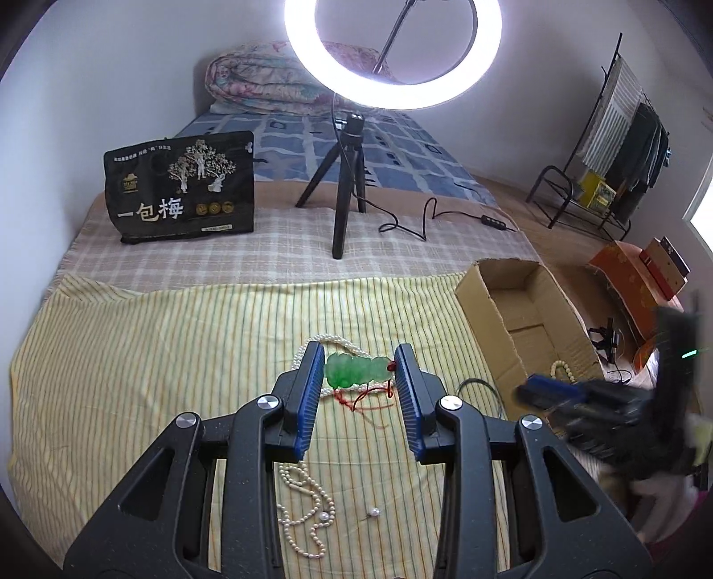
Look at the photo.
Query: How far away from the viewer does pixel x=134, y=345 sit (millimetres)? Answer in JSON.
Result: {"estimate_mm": 222}
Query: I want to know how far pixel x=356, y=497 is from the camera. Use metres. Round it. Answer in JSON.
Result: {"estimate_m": 0.19}
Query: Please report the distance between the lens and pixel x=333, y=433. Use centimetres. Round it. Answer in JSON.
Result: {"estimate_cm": 23}
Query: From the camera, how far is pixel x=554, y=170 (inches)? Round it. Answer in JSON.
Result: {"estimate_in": 62}
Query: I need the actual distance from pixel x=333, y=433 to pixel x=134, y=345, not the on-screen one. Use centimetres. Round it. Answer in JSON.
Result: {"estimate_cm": 23}
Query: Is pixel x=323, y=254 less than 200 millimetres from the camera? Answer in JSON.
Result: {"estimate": false}
